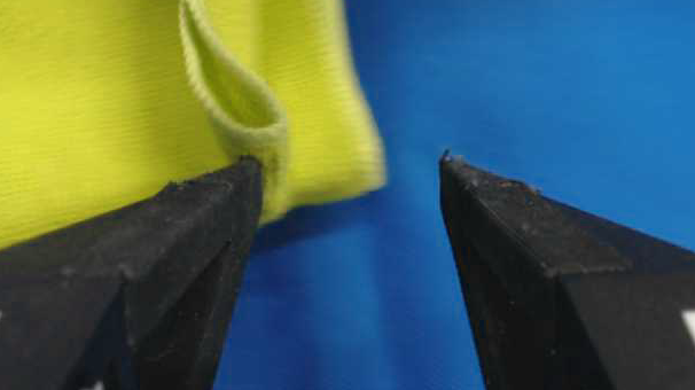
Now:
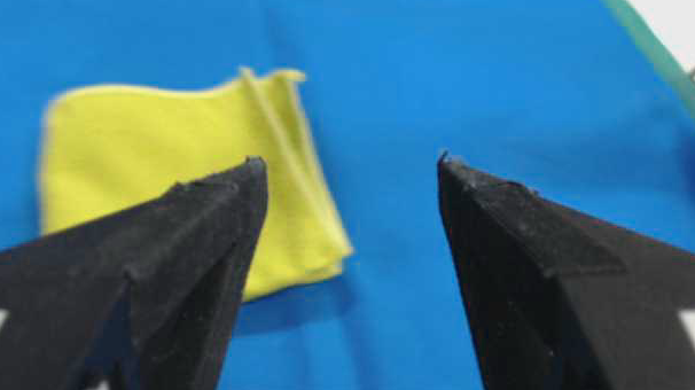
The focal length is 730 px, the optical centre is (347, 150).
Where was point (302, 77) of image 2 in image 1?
out of view
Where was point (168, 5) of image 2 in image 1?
out of view
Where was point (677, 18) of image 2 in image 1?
out of view
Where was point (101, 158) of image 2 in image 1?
out of view
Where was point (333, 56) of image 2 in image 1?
out of view
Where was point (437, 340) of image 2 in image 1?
hidden
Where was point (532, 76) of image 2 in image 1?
out of view
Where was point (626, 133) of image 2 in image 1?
out of view
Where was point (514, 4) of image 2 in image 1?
out of view
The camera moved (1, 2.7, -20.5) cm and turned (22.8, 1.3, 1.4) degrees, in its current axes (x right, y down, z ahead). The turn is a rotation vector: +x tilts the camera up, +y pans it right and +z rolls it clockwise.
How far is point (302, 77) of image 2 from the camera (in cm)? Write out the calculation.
In image 1: out of view, so can't triangulate
Depth by eye ≈ 47.8 cm
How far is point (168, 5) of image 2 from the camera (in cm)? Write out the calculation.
In image 1: out of view, so can't triangulate
Depth by eye ≈ 51.7 cm
